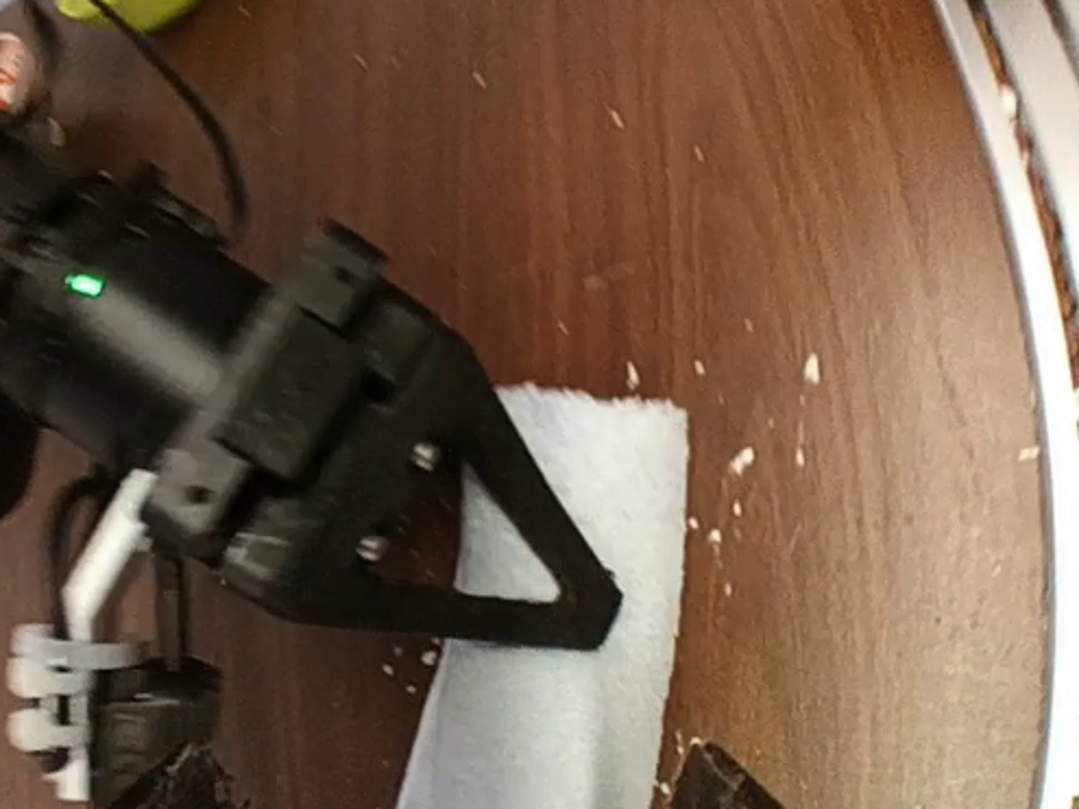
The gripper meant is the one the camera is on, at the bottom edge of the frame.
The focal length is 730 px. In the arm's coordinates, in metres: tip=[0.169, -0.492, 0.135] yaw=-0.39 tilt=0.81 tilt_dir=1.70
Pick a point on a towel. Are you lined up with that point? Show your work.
Towel: pixel (580, 738)
Going straight down, the gripper lands at: (612, 700)
Gap right in the image ≈ -0.008 m
Gap up in the image ≈ -0.010 m
Image right, in the arm's axes = (cos(yaw), sin(yaw)) = (cos(-0.39), sin(-0.39)) = (0.925, -0.380)
Image up, in the arm's axes = (-sin(yaw), cos(yaw)) = (0.380, 0.925)
Move = gap right · image right + gap up · image up = -0.008 · (0.925, -0.380) + (-0.010) · (0.380, 0.925) = (-0.011, -0.006) m
Target = tip + move = (0.169, -0.492) + (-0.011, -0.006) = (0.158, -0.498) m
Distance to move = √((-0.011)² + (-0.006)²) = 0.013 m
Lined up (within 0.02 m)? 0.013 < 0.02, so yes
